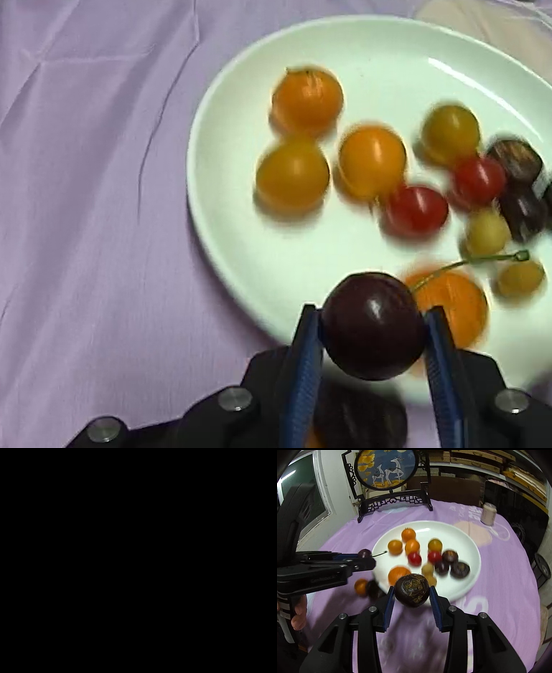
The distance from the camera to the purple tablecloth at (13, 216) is 0.223m.
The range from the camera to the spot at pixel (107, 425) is 0.078m.
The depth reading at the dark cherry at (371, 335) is 0.105m.
